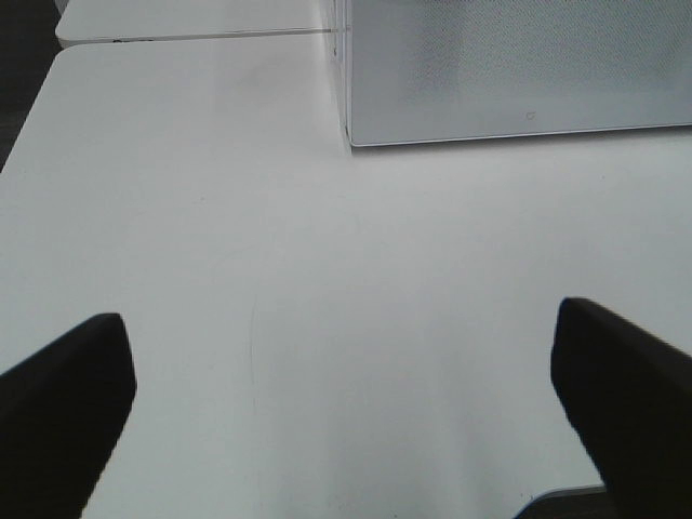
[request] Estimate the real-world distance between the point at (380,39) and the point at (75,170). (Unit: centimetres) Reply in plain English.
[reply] Between the point at (380,39) and the point at (75,170), the distance is 32.1 centimetres.
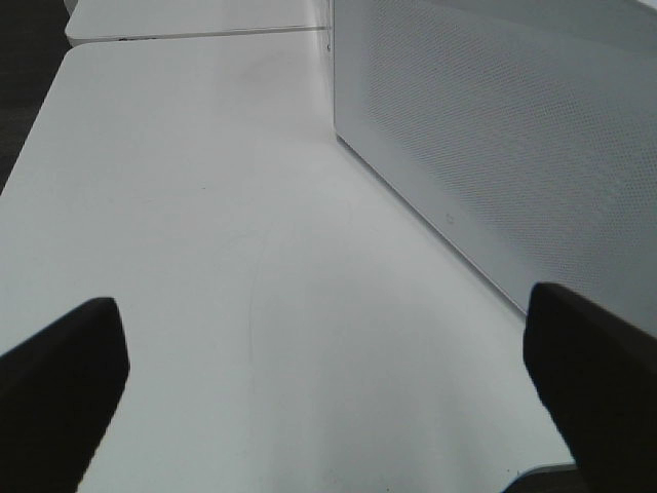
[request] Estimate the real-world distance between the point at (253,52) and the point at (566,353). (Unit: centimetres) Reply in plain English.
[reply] Between the point at (253,52) and the point at (566,353), the distance is 62.5 centimetres.
